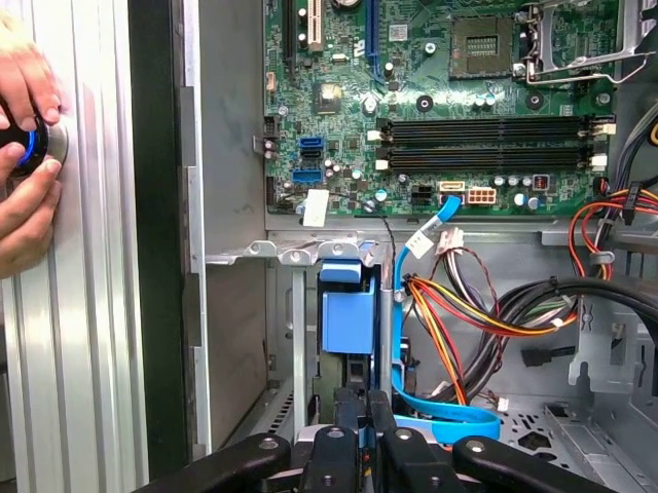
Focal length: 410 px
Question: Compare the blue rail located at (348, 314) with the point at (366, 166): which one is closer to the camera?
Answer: The blue rail located at (348, 314) is closer.

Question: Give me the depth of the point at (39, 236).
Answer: It's about 351 mm away.

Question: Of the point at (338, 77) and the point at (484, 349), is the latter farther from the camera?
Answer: nope

